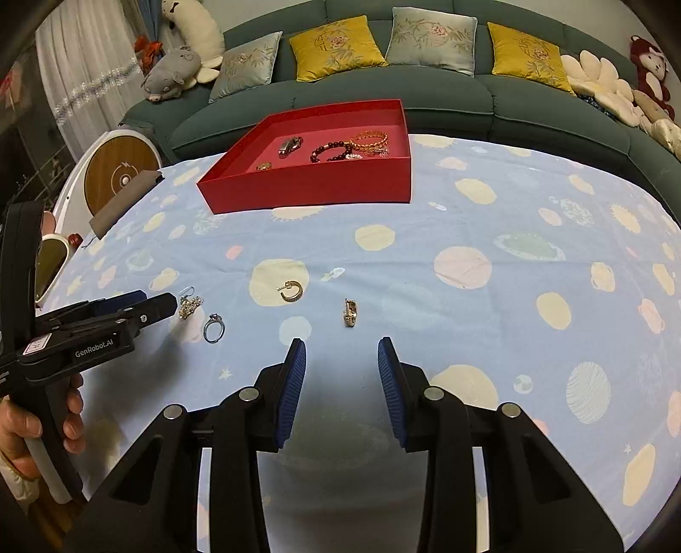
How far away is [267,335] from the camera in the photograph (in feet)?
0.59

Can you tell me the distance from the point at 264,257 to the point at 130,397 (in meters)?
0.19

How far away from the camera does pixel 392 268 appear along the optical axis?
20.0 centimetres

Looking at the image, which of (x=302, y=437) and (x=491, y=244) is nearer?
(x=302, y=437)

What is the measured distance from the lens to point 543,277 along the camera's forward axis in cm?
16.8

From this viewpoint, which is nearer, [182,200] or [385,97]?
[182,200]

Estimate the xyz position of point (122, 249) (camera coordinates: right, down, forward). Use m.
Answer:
(-0.346, -0.042, 0.308)

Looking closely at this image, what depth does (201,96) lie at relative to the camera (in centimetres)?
107.1

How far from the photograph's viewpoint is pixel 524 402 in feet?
0.39

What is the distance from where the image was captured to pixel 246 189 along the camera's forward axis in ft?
0.86

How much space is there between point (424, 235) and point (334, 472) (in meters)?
0.19

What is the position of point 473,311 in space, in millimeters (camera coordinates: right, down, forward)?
(93, 25, 165)

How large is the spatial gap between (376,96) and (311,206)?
704mm

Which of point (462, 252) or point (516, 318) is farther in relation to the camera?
point (462, 252)

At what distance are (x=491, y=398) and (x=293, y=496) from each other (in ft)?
0.42

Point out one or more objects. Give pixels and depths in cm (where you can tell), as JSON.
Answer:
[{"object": "small gold hoop earring", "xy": [350, 313]}, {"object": "green sofa", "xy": [426, 98], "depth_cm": 67.4}, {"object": "silver ring", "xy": [213, 328]}]

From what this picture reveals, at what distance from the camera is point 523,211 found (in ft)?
0.71

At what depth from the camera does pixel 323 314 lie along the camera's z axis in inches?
7.29
